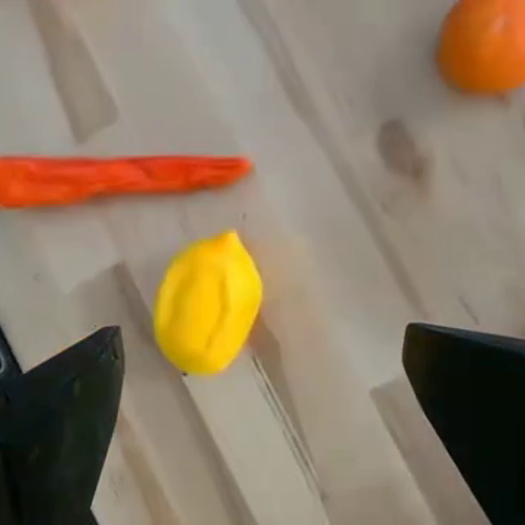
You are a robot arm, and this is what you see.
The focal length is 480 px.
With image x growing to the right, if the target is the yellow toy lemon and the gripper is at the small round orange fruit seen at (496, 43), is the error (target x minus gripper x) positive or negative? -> negative
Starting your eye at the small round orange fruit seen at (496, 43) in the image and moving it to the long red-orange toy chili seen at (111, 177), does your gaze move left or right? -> left
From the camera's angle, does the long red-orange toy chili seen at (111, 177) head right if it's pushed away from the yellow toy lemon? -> no
